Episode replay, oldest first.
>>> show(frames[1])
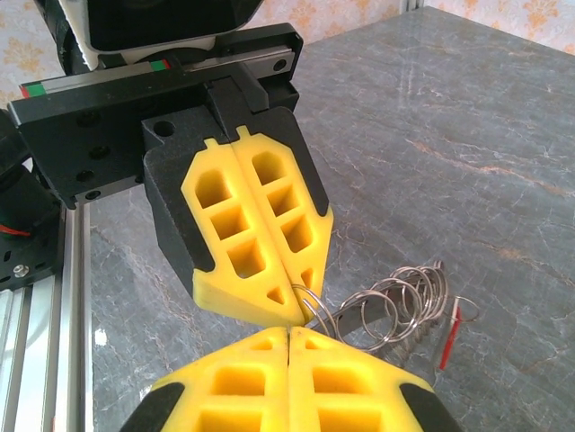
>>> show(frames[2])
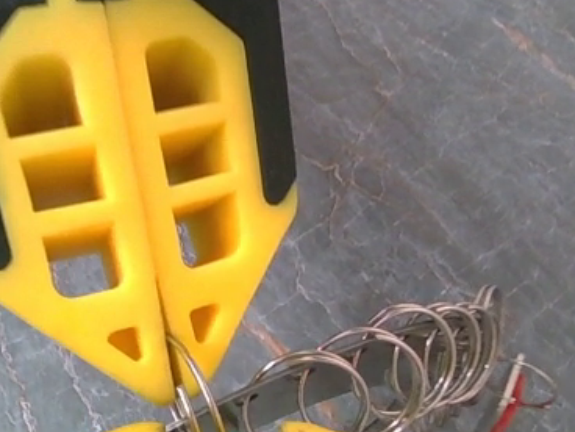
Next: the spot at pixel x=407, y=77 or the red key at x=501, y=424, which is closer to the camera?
The red key at x=501, y=424.

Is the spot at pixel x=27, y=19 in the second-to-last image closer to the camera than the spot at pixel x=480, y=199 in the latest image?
Nope.

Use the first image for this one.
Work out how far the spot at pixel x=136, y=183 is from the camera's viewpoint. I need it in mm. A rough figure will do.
139 mm.

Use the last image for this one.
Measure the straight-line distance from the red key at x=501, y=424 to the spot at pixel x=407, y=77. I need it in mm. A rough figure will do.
207 mm.

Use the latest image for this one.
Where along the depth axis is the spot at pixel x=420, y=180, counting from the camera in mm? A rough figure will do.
334 mm.

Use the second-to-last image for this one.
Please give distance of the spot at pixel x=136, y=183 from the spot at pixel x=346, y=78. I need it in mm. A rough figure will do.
491 mm.

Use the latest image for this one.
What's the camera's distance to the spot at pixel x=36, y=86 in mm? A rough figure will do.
86 mm.

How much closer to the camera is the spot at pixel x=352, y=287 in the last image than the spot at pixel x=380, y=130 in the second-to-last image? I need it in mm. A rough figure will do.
157 mm.

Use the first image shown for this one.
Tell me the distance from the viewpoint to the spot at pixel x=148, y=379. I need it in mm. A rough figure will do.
272 mm.

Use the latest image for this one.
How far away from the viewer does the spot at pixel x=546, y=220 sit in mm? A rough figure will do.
325 mm.

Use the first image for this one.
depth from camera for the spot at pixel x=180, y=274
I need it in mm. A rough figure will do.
122 mm.

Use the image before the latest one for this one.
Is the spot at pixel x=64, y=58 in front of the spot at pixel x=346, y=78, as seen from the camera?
Yep.

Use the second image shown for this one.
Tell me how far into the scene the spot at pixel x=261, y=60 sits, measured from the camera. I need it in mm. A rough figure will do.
97 mm.

